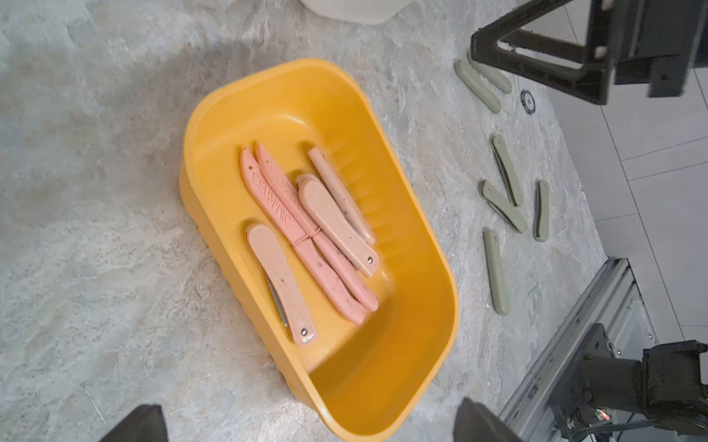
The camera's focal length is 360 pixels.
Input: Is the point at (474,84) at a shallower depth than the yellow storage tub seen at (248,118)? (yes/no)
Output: No
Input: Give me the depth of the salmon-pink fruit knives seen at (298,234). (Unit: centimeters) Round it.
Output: 29cm
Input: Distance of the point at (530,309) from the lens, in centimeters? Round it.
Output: 51cm
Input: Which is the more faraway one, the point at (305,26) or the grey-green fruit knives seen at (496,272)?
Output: The grey-green fruit knives seen at (496,272)
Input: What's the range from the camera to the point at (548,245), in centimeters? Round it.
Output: 57cm
